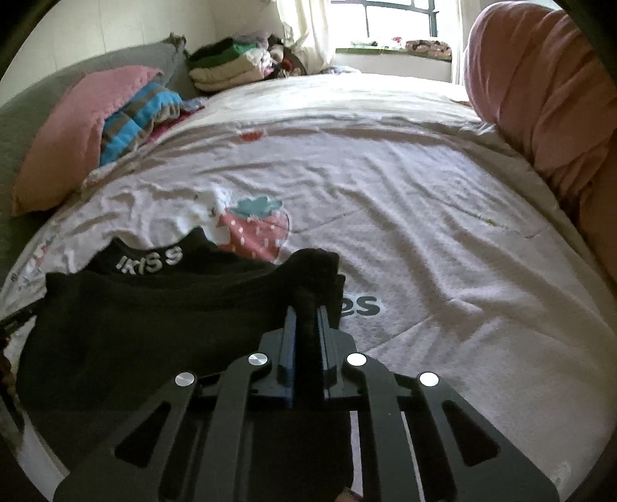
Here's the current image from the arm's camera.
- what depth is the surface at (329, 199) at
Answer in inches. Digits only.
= 9.5
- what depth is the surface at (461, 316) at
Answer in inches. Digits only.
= 5.3
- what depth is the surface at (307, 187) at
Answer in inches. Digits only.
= 10.3
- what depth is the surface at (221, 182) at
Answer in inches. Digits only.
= 11.8
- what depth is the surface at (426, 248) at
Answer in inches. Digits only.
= 7.1
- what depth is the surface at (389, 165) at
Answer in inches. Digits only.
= 10.8
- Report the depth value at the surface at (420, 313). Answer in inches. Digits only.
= 5.8
